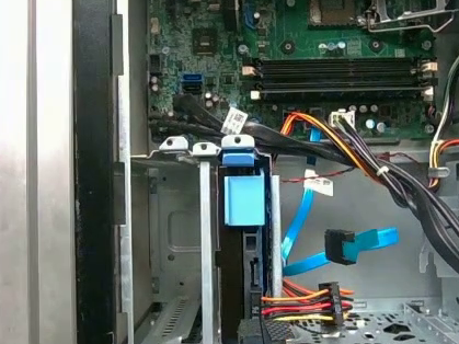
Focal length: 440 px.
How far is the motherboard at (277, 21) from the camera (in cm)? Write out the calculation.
Real span ≈ 23.1 cm
Endpoints: (149, 21), (425, 23)
Span in pixels = √((425 − 149)² + (23 − 21)²) = 276 px
Distance = focal length × real span / span in pixels = 440 × 23.1 / 276 = 36.8 cm
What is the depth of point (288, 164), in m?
0.328
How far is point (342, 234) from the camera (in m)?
0.186
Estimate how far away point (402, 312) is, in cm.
37.0
